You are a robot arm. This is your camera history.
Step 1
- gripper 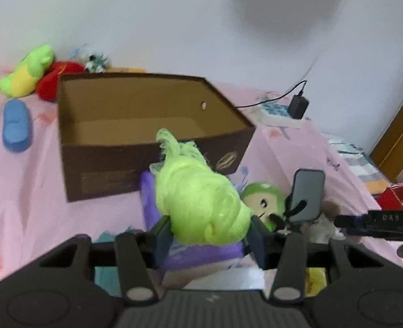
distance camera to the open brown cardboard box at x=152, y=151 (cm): 32.2
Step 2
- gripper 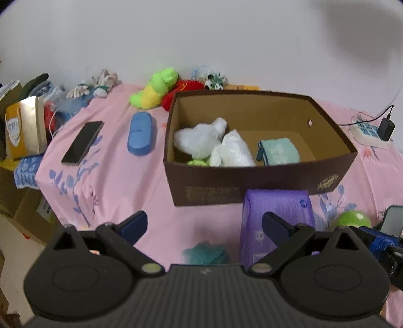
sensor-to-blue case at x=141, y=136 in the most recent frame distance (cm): 40.1
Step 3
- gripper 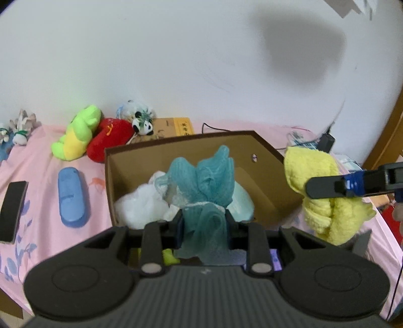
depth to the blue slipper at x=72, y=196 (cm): 28.4
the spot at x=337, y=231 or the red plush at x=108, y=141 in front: spot at x=337, y=231
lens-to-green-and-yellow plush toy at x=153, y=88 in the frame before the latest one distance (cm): 48.2
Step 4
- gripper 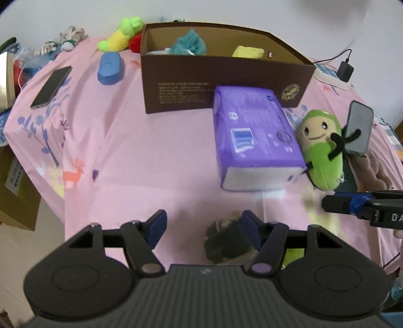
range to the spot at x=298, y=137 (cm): 28.2
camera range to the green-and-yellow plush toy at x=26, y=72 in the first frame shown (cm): 44.4
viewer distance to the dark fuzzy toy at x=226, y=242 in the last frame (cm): 17.0
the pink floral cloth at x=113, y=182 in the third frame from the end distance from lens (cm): 35.5
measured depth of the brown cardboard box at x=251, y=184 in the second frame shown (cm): 25.2
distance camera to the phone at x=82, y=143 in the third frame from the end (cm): 43.1
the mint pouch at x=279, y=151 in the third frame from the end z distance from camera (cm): 36.7
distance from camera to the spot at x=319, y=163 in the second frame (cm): 23.1
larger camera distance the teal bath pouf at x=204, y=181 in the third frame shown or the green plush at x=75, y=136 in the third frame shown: green plush
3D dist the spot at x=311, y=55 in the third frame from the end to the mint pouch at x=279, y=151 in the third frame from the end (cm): 40.3
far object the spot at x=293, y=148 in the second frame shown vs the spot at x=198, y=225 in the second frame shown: spot at x=293, y=148 in the second frame shown
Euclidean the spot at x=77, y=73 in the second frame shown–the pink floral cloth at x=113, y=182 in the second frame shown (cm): 64.4
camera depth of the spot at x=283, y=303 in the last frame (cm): 3.9
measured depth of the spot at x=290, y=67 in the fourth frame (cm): 26.3
